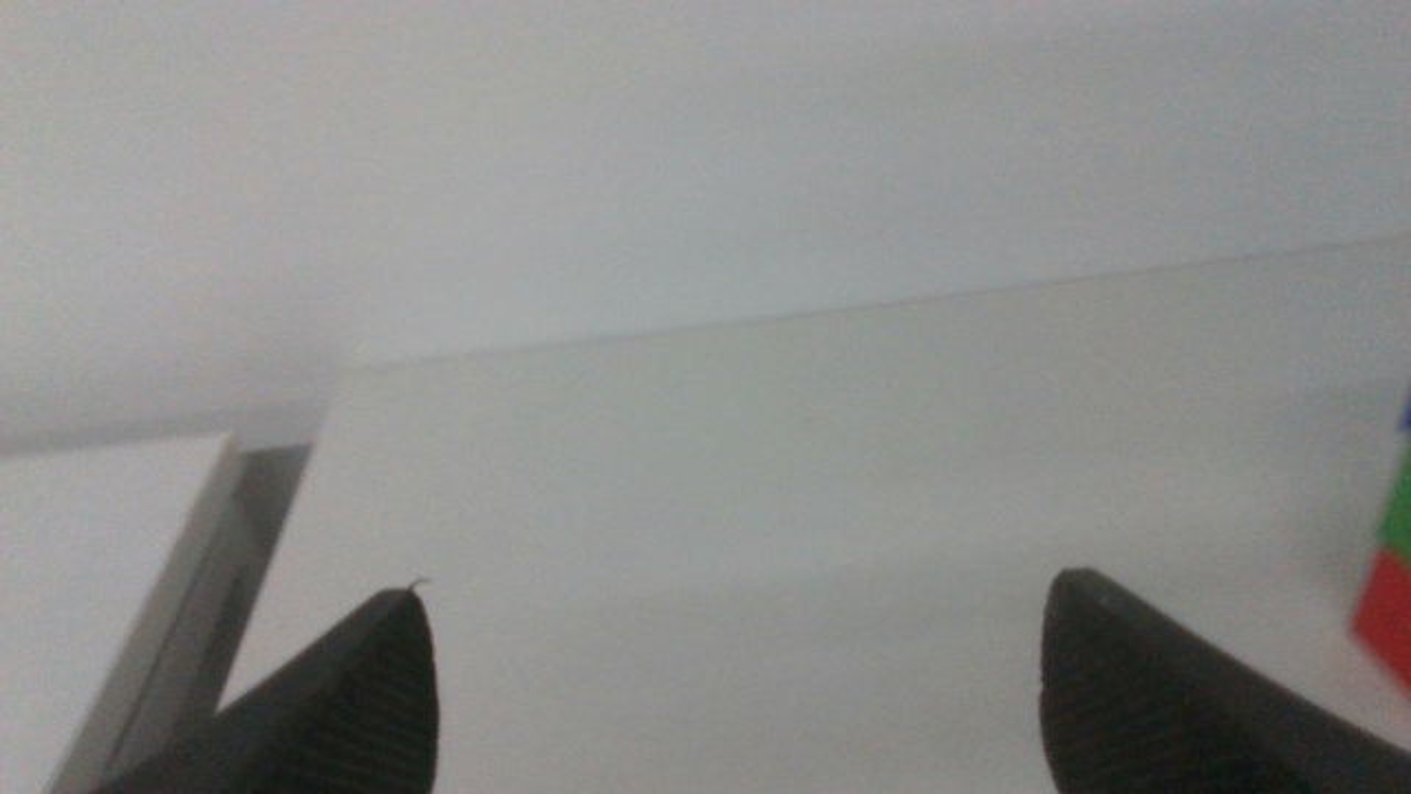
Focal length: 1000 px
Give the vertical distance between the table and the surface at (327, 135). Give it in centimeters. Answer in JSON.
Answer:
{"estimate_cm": 15.3}
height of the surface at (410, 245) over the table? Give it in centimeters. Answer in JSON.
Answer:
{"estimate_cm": 7.9}
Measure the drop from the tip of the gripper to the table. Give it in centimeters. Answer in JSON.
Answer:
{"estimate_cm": 23.9}
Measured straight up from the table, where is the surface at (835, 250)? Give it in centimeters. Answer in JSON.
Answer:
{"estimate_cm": 3.5}
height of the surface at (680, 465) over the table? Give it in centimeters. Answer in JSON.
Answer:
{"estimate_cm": 0.0}
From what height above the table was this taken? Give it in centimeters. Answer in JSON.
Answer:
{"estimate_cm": 33.0}
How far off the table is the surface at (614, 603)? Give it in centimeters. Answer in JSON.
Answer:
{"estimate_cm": 0.0}
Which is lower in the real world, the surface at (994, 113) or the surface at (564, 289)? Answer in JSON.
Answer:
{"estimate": "surface at (564, 289)"}
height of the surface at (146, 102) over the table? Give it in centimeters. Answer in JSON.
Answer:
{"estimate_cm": 18.4}
